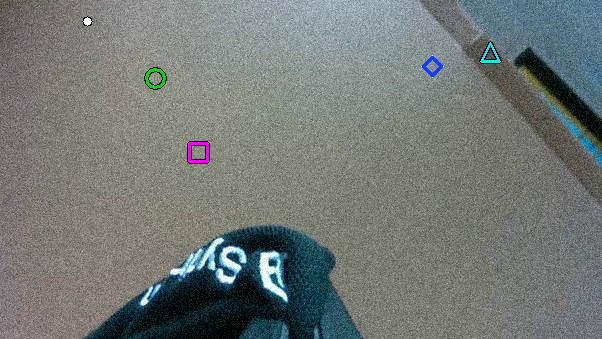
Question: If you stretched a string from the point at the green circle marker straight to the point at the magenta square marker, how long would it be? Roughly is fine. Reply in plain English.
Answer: My estimate is 12 cm.

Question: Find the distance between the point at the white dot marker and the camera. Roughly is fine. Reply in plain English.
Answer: Approximately 46 cm.

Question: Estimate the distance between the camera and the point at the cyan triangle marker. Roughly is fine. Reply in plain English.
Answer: 45 cm or so.

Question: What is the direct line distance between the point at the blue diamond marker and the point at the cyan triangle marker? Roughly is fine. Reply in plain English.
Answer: About 8 cm, straight-line.

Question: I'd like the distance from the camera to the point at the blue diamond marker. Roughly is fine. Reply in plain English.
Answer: I'd estimate 46 cm.

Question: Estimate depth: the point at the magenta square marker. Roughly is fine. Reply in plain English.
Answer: 46 cm.

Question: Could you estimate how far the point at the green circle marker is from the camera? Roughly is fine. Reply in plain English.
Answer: That's 46 cm.

